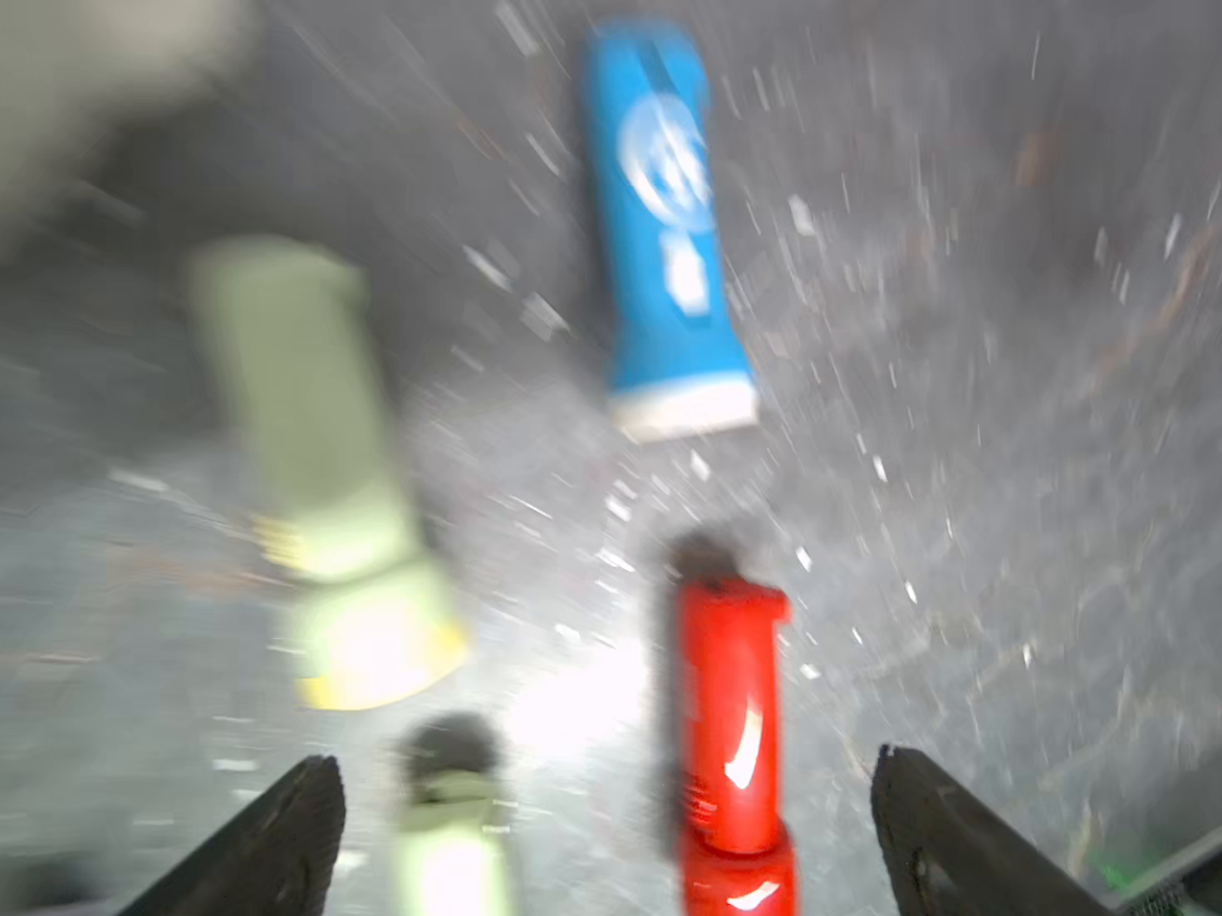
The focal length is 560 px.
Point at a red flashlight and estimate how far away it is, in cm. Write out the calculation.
Position in the image: (736, 853)
Opposite edges: (687, 770), (778, 768)
Span in pixels = √((778 − 687)² + (770 − 768)²) = 91 px
Actual span ≈ 3.3 cm
Depth = focal length × actual span / span in pixels = 560 × 3.3 / 91 = 20.3 cm
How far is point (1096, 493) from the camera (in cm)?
27.8
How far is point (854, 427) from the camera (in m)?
0.241
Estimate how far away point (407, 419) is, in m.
0.197
